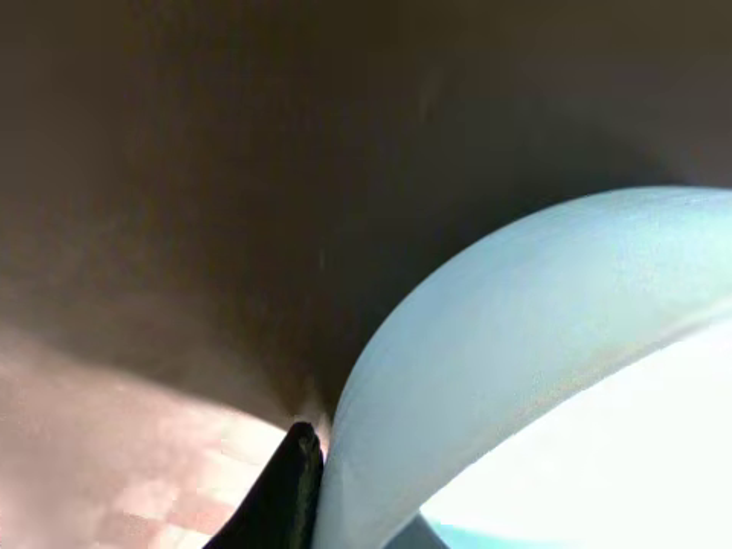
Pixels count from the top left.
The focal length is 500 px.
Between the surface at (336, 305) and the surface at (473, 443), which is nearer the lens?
the surface at (473, 443)
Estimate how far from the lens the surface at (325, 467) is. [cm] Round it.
8 cm
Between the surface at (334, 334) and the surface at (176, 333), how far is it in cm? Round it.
3 cm
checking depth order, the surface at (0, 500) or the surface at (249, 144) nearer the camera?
the surface at (249, 144)
